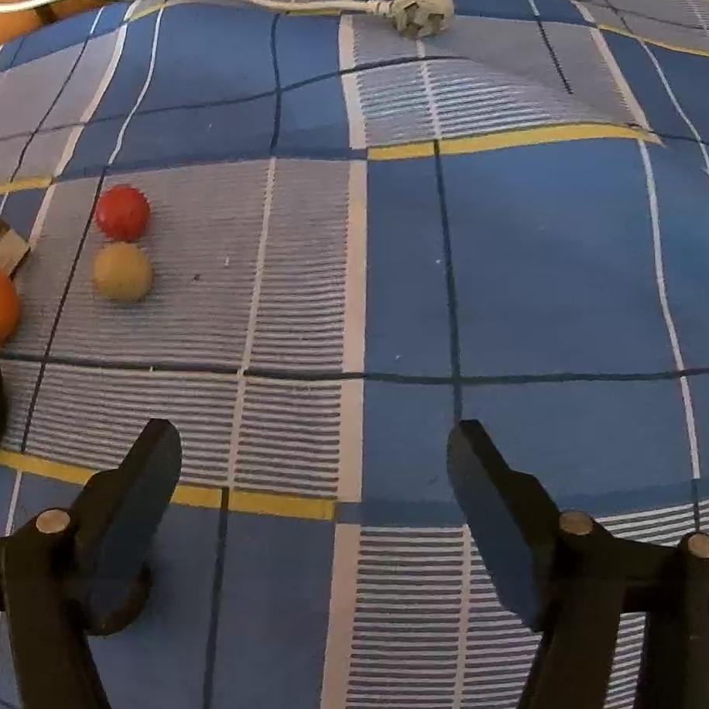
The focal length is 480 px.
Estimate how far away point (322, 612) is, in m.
0.12
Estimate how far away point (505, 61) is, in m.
0.24
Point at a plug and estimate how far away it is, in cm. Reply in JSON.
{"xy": [419, 10], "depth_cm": 24.2}
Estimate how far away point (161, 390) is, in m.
0.17
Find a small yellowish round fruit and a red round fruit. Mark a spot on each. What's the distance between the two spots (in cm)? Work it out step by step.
Small yellowish round fruit: at (122, 272), depth ≈ 18.1 cm
Red round fruit: at (122, 213), depth ≈ 19.8 cm
Gap across the image ≈ 2.8 cm
Depth gap = 19.8 - 18.1 = 1.7 cm
Straight-line distance = √(gap across the image² + depth gap²) = √(2.8² + 1.7²) = 3.3 cm
